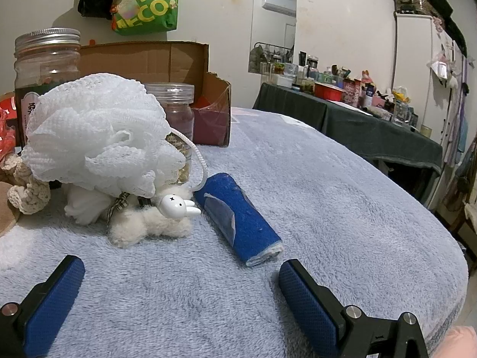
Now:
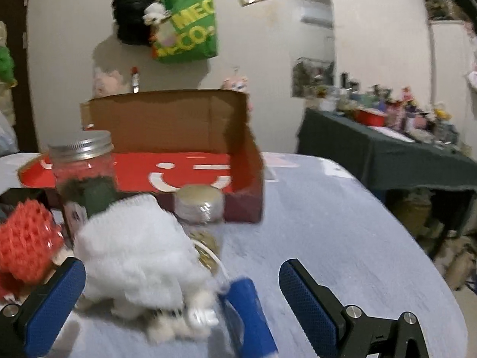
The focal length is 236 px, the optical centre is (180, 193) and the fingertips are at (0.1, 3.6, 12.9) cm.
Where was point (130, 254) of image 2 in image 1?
[96, 103]
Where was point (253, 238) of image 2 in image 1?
[222, 155]
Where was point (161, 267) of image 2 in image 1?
[132, 122]
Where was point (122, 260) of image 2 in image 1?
[86, 110]
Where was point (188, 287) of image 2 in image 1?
[160, 170]
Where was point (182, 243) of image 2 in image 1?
[154, 107]
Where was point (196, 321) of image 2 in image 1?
[173, 205]
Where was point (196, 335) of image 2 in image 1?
[174, 226]
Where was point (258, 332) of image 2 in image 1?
[251, 218]
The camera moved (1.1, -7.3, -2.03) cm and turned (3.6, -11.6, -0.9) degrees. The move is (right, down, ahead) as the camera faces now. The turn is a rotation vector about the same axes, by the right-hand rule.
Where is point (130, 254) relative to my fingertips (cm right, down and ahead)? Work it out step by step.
In image 1: (96, 103)
Lens distortion: significant, but it mostly cancels in the depth
Corrected for the turn = (96, 103) rotated by (-3.6, 11.6, 0.9) degrees = (149, 123)
Parallax in y = 123 − 254 = -131 px
Pixels from centre = 123 − 193 = -70 px
Depth = (focal length × move down − pixels from centre × move ahead) / parallax = (236 × (-7.3) − (-70) × (-2.03)) / (-131) = (-1722.8 − 142.1) / (-131) = -1864.9 / (-131) = 14.2 cm
Right of the camera ≈ -3.2 cm
Down from the camera ≈ 3.9 cm
From the fingertips = (right, down, depth) − fingertips = (-3.2, 3.9, 14.2) − (0.1, 3.6, 12.9) = (-3.3, 0.3, 1.3) cm
Would the fingertips close on that exact spot? maybe
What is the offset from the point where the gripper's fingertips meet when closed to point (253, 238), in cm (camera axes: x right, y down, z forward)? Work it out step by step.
In image 1: (222, 155)
Lens distortion: small
Corrected for the turn = (222, 155) rotated by (-3.6, 11.6, 0.9) degrees = (274, 169)
Parallax in y = 169 − 238 = -69 px
Pixels from centre = 169 − 193 = -24 px
Depth = (focal length × move down − pixels from centre × move ahead) / parallax = (236 × (-7.3) − (-24) × (-2.03)) / (-69) = (-1722.8 − 48.72) / (-69) = -1771.52 / (-69) = 25.7 cm
Right of the camera ≈ 8.3 cm
Down from the camera ≈ 5.1 cm
From the fingertips = (right, down, depth) − fingertips = (8.3, 5.1, 25.7) − (0.1, 3.6, 12.9) = (8.2, 1.5, 12.8) cm
Would the fingertips close on that exact spot? no
